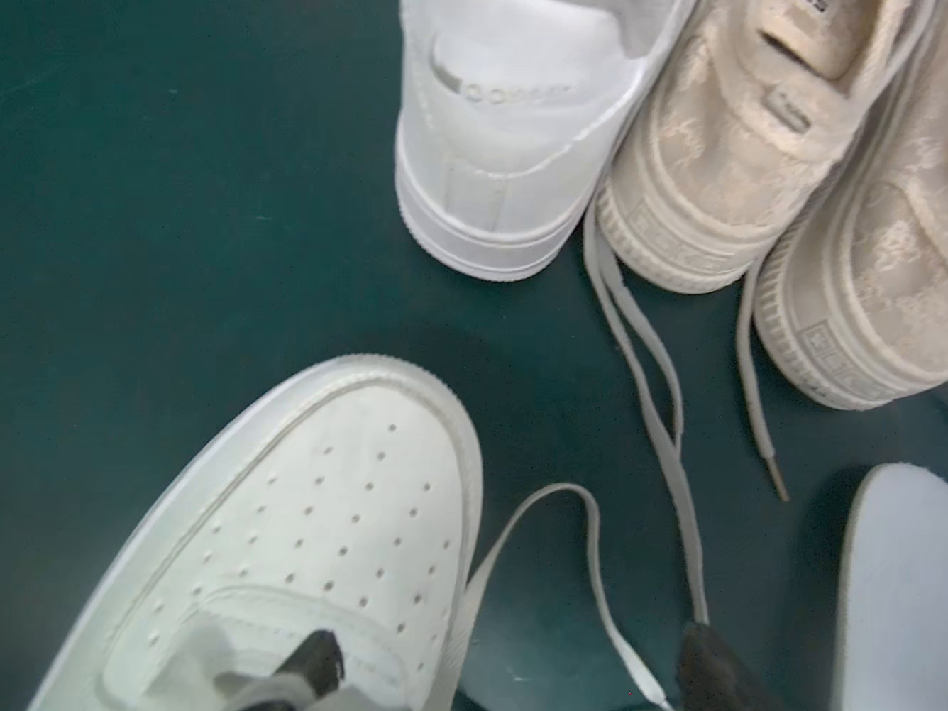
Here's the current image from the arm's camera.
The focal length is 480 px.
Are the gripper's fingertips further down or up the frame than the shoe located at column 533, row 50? Down
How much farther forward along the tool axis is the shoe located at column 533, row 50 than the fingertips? Approximately 6.0 centimeters
